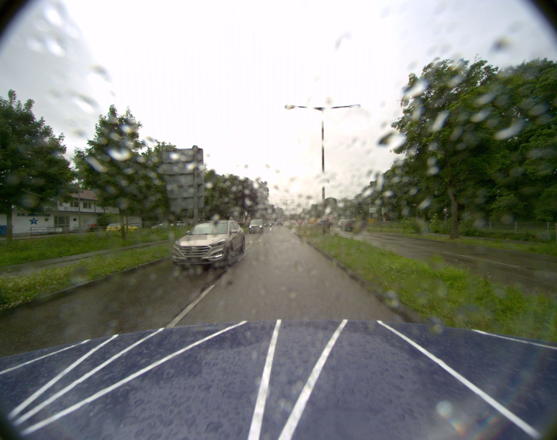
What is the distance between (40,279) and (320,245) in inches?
382

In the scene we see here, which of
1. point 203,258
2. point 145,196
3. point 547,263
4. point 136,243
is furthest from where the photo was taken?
point 136,243

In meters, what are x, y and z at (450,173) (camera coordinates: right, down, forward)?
(12.12, -3.47, 13.85)

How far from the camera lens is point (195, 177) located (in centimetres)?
1357

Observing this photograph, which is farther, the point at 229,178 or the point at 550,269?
the point at 229,178

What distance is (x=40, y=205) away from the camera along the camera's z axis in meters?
14.0

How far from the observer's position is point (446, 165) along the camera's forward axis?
47.4 ft

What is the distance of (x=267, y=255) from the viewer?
9377mm

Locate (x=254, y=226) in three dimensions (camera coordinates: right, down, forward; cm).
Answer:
(-317, 54, 2524)

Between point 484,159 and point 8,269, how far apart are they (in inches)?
968

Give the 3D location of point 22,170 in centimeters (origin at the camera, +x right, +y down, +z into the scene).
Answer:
(-1684, -339, 1282)

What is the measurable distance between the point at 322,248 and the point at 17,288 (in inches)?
357

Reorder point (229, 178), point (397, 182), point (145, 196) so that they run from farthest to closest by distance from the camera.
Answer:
point (229, 178) → point (397, 182) → point (145, 196)

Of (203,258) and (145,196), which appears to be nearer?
(203,258)

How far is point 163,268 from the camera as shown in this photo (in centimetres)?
860

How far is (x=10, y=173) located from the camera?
517 inches

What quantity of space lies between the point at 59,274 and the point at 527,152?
4000cm

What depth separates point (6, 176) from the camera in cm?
1256

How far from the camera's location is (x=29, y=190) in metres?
13.1

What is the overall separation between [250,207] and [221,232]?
156ft

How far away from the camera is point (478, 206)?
1048 inches

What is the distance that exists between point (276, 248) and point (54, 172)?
16276mm

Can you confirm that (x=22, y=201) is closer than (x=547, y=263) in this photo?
No
